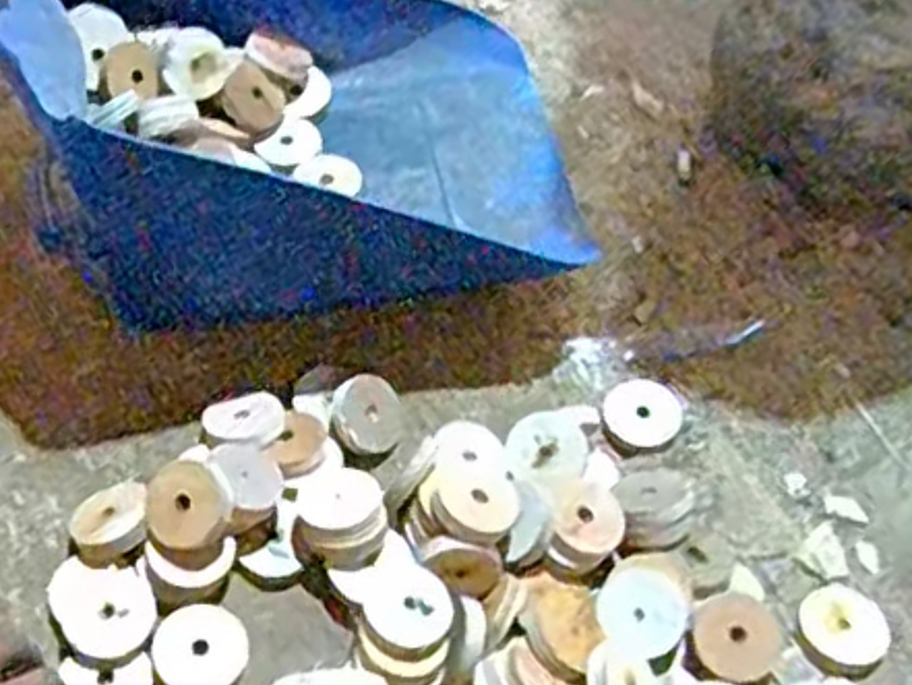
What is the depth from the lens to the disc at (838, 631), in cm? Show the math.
Edge pixels: (796, 630), (891, 630)
Actual size across the view ~ 5.7 cm
Size in the image = 891 - 796 = 95 px
Focal length ~ 1170 px
Depth = focal length * actual size / size in the image = 1170 * 5.7 / 95 = 70.2 cm
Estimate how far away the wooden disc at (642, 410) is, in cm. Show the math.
Edge pixels: (600, 414), (684, 414)
Actual size across the view ~ 5.8 cm
Size in the image = 684 - 600 = 84 px
Depth = focal length * actual size / size in the image = 1170 * 5.8 / 84 = 80.8 cm
